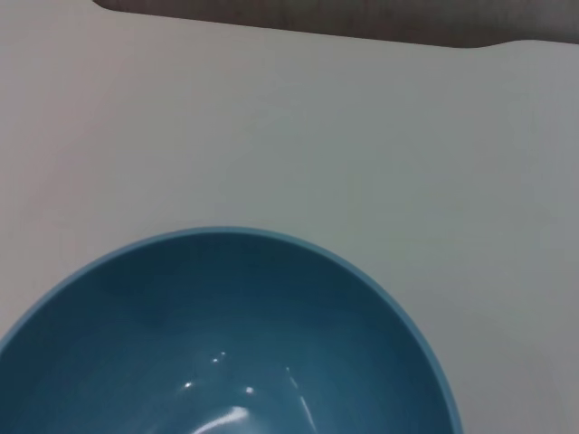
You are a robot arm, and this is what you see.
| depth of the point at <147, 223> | 12.5 inches |
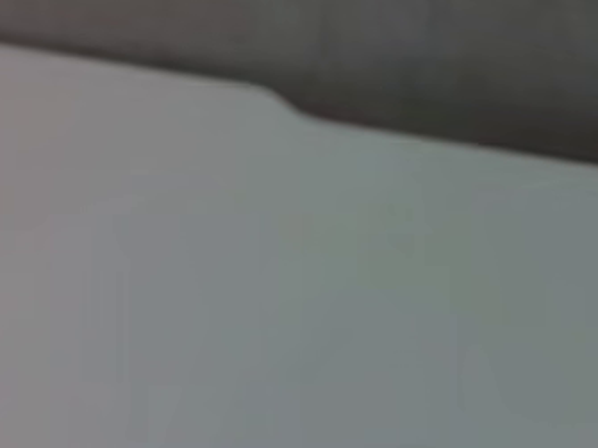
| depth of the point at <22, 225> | 20.6 inches |
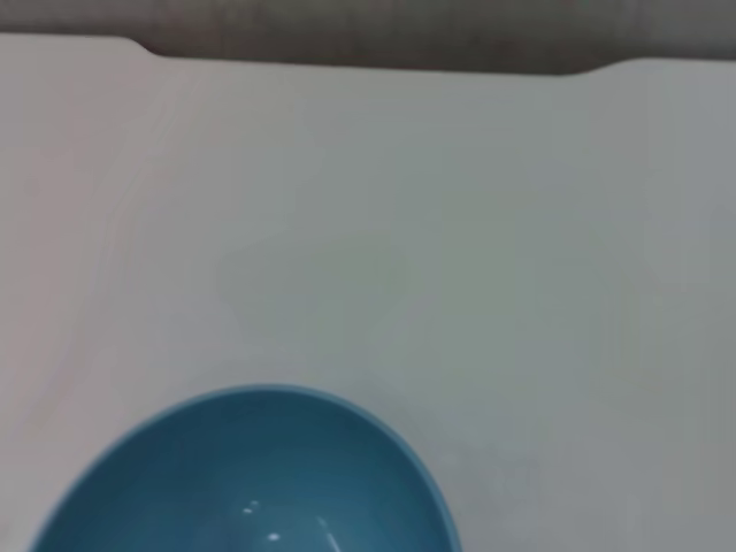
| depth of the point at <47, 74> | 21.7 inches |
